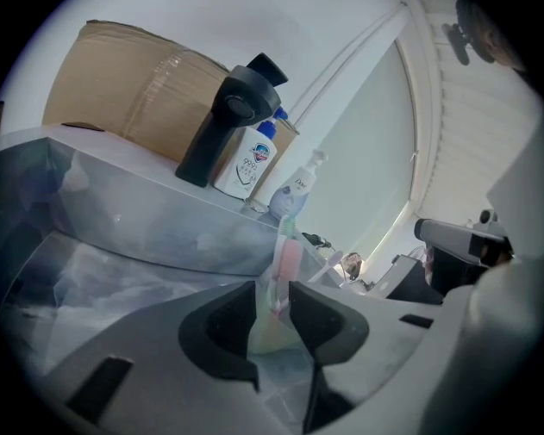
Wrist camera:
Seen from the camera, which is farther off, the point at (255,194) or the point at (155,264)? Answer in a sentence.

Comparing the point at (255,194) with the point at (155,264), the object at greater depth is the point at (255,194).

If you measured straight from the point at (260,171) to the point at (246,169) with a ruler, what would you get? Answer in centimeters. Answer in a sentence.

A straight line from the point at (260,171) to the point at (246,169) would be 3.3 centimeters long.

What's farther from the viewpoint: the point at (246,169) or the point at (381,195)? Answer in a sentence.

Checking the point at (246,169) against the point at (381,195), the farther from the camera turns out to be the point at (381,195).

